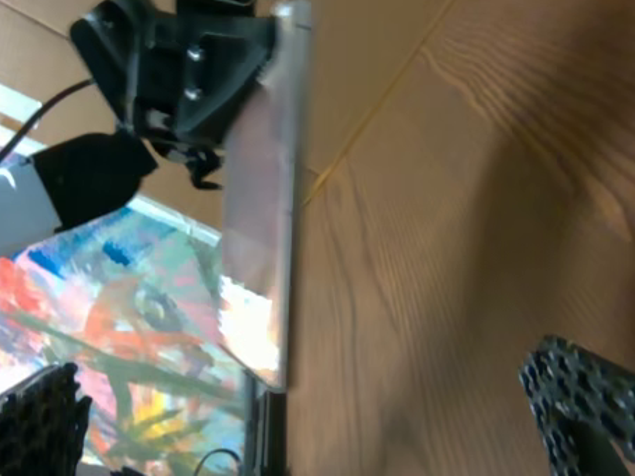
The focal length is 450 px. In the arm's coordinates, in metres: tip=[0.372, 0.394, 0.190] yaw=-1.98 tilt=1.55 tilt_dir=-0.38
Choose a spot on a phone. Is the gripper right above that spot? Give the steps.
Phone: pixel (265, 138)
Going straight down, the gripper lands: below the image
Offset right in the image ~ 0.010 m
Offset up in the image ~ 0.120 m
Image right, in the arm's axes = (cos(yaw), sin(yaw)) = (cos(-1.98), sin(-1.98)) = (-0.398, -0.917)
Image up, in the arm's axes = (-sin(yaw), cos(yaw)) = (0.917, -0.398)
Move = offset right * image right + offset up * image up = 0.010 * (-0.398, -0.917) + 0.120 * (0.917, -0.398) = (0.106, -0.057) m
Goal = tip + move = (0.372, 0.394) + (0.106, -0.057) = (0.478, 0.337) m
Length of the move = sqrt(0.106**2 + (-0.057)**2) = 0.120 m
Lined up (within 0.02 m)? 0.120 >= 0.02, so no
